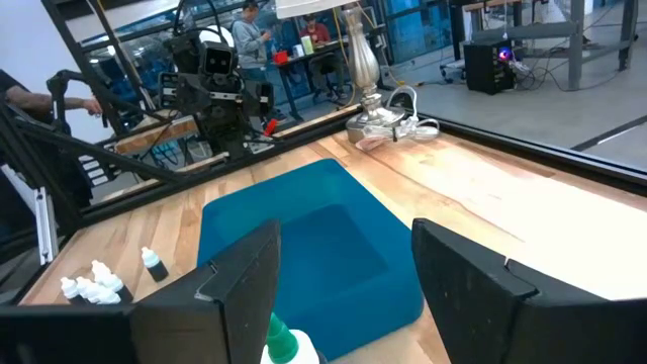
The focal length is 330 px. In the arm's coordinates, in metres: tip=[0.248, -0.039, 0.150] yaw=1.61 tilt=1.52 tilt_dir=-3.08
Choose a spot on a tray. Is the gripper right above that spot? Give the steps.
Tray: at (302, 243)
Going straight down, the gripper lands: below the image
Gap right in the image ≈ -0.086 m
Gap up in the image ≈ 0.250 m
Image right, in the arm's axes = (cos(yaw), sin(yaw)) = (cos(1.61), sin(1.61)) = (-0.039, 0.999)
Image up, in the arm's axes = (-sin(yaw), cos(yaw)) = (-0.999, -0.039)
Move = gap right × image right + gap up × image up = -0.086 × (-0.039, 0.999) + 0.250 × (-0.999, -0.039) = (-0.246, -0.096) m
Goal = tip + move = (0.248, -0.039) + (-0.246, -0.096) = (0.002, -0.135) m
Distance to move = √((-0.246)² + (-0.096)²) = 0.264 m
Lined up (within 0.02 m)? 0.264 ≥ 0.02, so no
